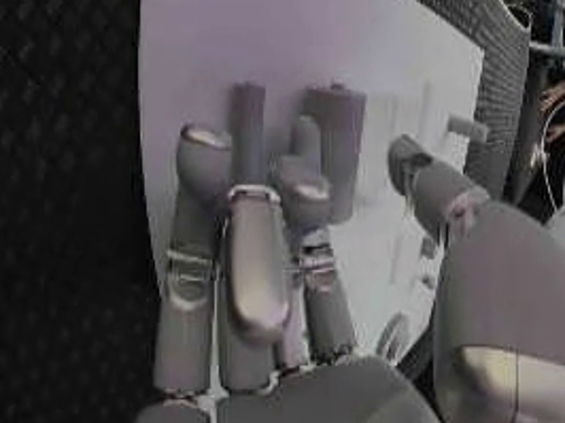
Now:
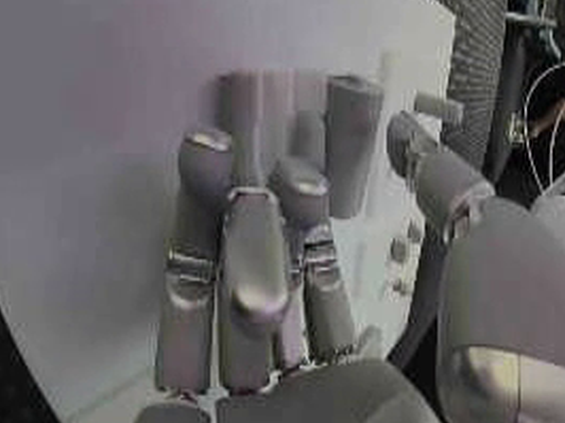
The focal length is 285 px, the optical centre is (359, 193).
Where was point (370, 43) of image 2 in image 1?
[413, 71]
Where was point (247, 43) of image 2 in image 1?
[331, 64]
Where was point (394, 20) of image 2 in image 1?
[431, 52]
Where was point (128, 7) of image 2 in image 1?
[258, 27]
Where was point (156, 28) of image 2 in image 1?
[274, 45]
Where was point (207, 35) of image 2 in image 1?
[306, 55]
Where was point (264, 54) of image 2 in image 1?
[341, 73]
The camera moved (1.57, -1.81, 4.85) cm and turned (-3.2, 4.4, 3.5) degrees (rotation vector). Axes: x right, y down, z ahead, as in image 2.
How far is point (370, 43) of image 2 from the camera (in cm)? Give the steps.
Same point in image 1: (413, 71)
Lens distortion: too large to triangulate
Estimated depth ≈ 18.5 cm
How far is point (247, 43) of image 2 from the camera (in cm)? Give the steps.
Same point in image 1: (331, 64)
Lens distortion: too large to triangulate
Estimated depth ≈ 11.4 cm
